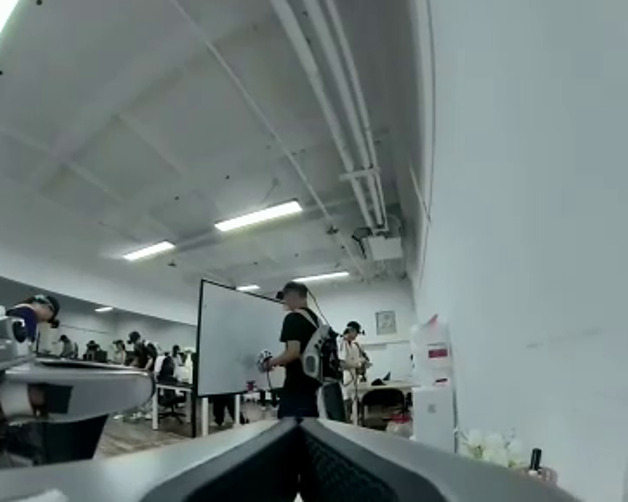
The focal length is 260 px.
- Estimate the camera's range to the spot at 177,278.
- 5.75 metres.
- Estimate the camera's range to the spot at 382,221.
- 3.25 metres.
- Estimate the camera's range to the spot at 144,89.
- 2.27 metres.
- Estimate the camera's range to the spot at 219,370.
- 1.80 metres.
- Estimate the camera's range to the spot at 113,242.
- 4.74 metres.
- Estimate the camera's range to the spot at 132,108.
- 2.43 metres.
